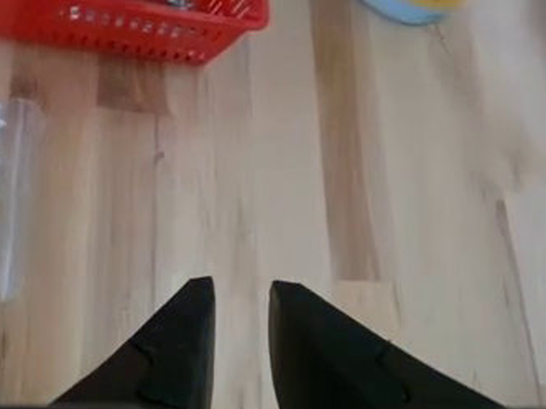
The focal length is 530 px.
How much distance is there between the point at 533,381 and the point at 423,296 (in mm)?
83

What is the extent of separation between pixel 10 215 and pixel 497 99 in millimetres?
329

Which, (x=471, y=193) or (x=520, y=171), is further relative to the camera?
(x=520, y=171)

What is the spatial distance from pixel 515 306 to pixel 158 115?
24.0 cm

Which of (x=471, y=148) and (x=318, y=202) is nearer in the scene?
(x=318, y=202)

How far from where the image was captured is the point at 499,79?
0.404 meters

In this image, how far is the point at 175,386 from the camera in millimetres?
62

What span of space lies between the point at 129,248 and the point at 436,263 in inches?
7.14

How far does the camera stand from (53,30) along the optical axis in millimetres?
251

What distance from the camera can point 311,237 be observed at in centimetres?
30.0

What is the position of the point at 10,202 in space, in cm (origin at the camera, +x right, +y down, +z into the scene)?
(-12.2, -0.1, 23.4)

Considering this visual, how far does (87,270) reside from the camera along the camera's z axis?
0.242m

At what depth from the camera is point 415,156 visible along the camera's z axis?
1.147 ft

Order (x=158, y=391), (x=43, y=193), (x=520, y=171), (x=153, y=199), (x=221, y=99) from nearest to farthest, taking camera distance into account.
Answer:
(x=158, y=391), (x=43, y=193), (x=153, y=199), (x=221, y=99), (x=520, y=171)

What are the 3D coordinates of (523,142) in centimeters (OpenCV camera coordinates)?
(16.8, -4.3, 39.4)

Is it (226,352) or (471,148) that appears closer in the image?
(226,352)

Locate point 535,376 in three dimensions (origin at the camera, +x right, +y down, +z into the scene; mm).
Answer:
(149, 100, 334)

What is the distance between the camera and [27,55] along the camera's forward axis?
260 millimetres

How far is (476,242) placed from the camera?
34.8 centimetres

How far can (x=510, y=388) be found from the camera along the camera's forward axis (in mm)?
325

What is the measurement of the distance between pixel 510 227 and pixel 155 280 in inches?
9.17

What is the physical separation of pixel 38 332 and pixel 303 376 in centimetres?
18.0

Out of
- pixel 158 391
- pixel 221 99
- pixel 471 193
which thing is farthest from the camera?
pixel 471 193
